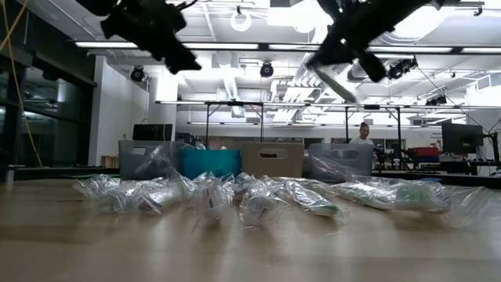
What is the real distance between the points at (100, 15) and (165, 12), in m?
0.144
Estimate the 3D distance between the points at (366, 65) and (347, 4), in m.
0.111
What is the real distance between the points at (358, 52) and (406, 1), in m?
0.099
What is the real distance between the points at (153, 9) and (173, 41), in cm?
6.6
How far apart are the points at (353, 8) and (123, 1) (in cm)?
46.0
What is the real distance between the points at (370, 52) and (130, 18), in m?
0.480
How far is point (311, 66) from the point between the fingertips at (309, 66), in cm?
0.9
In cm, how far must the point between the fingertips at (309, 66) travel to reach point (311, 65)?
1.0
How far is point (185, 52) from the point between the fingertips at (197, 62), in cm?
3.5
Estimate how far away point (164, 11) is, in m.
0.528
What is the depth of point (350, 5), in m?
0.446
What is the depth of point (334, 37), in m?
0.419
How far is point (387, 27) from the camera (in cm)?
40.1
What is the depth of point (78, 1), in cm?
51.4
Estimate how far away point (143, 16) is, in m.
0.450
